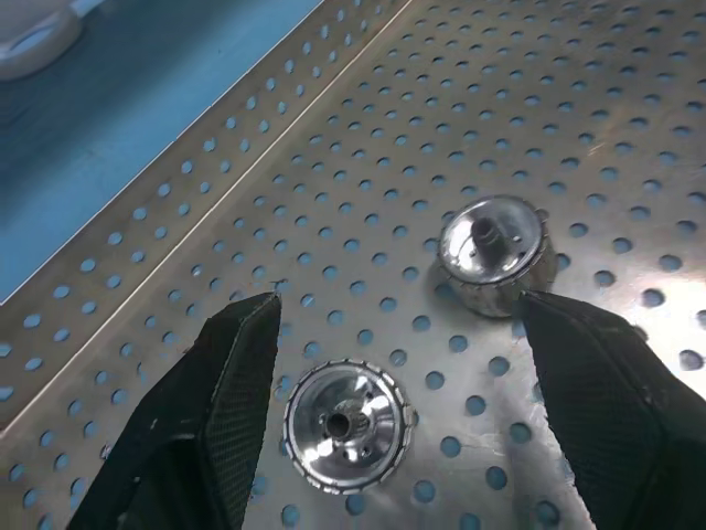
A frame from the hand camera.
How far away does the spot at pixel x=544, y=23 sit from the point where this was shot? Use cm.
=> That's 23.3 cm.
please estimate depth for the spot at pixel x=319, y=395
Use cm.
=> I'd say 15.5 cm.
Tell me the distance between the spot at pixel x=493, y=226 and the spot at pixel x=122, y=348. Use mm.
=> They're about 168 mm apart.
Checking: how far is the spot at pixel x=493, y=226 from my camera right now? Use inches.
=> Roughly 5.6 in.
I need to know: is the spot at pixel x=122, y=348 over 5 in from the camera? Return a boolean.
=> true
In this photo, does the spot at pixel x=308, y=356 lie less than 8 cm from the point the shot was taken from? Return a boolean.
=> false
